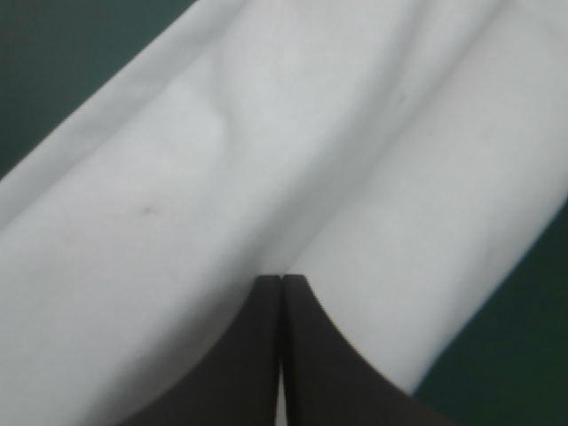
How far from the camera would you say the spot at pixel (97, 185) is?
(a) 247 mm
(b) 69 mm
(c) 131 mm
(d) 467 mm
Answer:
c
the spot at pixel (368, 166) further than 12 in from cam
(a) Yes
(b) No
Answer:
b
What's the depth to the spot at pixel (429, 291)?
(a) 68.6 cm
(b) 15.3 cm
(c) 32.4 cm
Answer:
b
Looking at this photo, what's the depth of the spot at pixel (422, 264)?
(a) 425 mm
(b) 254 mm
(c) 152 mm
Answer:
c
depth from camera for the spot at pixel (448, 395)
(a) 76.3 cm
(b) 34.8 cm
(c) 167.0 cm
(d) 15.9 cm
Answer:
d
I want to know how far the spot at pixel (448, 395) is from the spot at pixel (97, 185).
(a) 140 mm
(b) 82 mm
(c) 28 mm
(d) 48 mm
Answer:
a
